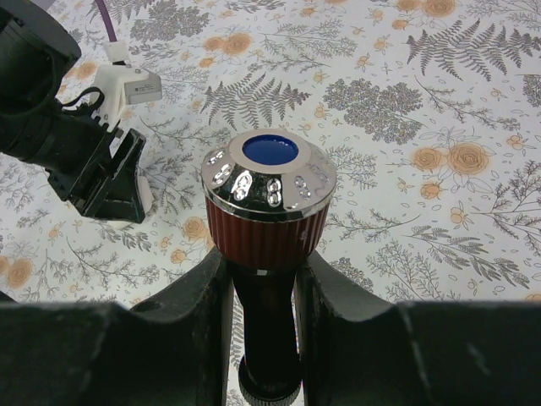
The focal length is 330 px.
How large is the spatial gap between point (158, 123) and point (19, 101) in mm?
236

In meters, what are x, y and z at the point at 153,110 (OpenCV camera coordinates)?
(-0.175, -0.142, 0.499)

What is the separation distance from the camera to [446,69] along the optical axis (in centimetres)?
40.7

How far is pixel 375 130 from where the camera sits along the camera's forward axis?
1.305 ft

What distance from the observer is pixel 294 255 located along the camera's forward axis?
0.098 m

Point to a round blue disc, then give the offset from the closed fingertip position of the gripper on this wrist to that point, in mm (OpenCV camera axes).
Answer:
[270, 150], offset (2, -33, -56)

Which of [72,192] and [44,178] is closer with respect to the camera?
[72,192]

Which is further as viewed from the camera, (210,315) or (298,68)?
(298,68)

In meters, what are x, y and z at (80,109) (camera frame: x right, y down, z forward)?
(-0.193, -0.097, 0.336)

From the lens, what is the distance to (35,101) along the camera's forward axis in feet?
0.857

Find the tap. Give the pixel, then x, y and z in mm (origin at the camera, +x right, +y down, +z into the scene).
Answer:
(268, 231), at (0, 7, 86)

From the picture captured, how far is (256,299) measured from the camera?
0.111m

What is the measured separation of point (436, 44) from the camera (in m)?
0.424

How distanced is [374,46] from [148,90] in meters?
0.304

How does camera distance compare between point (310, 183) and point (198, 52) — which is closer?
point (310, 183)

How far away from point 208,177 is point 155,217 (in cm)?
35.9

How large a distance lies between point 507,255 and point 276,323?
0.300m

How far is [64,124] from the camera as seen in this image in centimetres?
30.1

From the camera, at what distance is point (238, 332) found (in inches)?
13.65
